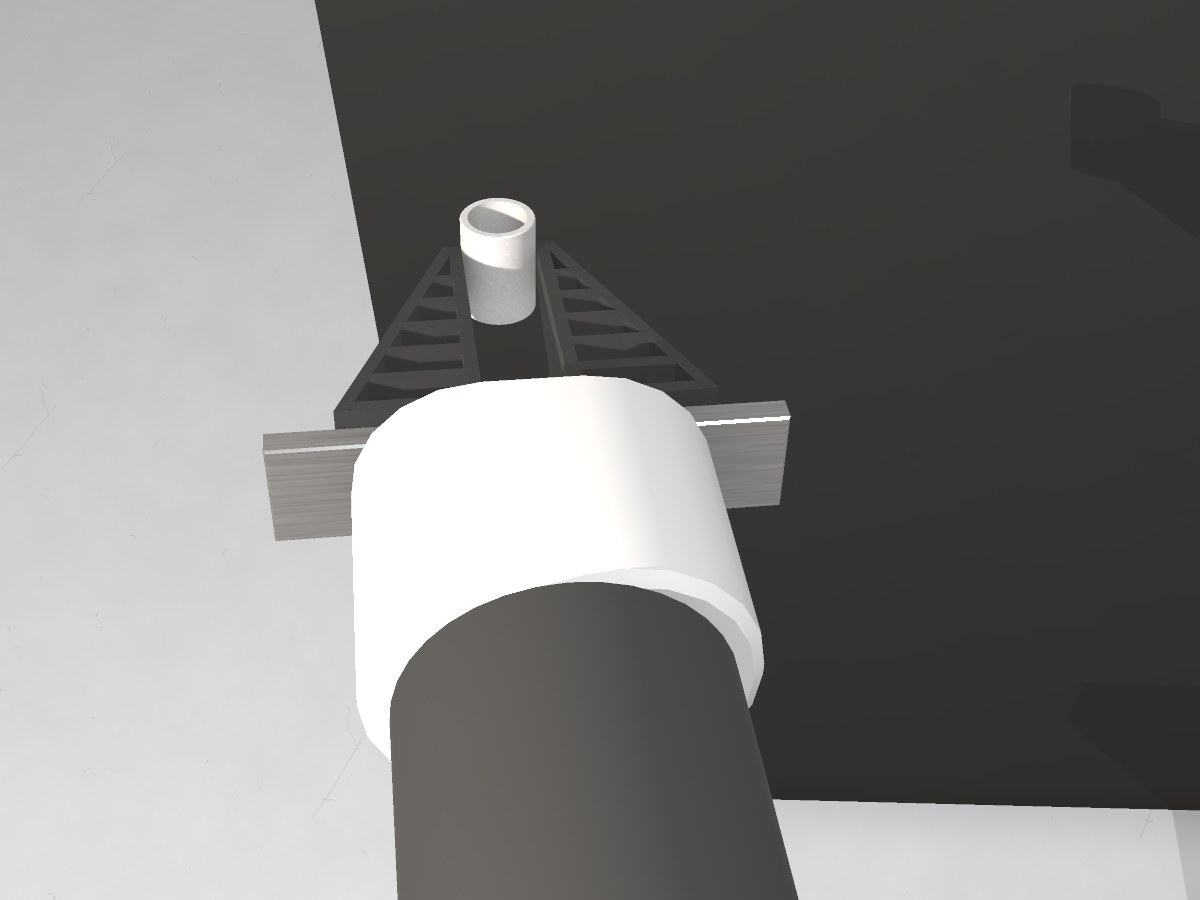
For this image, determine the depth of the cap at x=499, y=260. Measure in cm. Leave out the unit. -> 37.6
For this image, determine the depth of the point at x=782, y=819. Measure in cm. Leave out the unit. -> 115.5
For this image, determine the depth of the point at x=766, y=888. Measure in cm. Leave out the unit. -> 23.1
For this image, determine the depth of the point at x=286, y=530. Measure in cm. Leave out the unit. -> 32.8
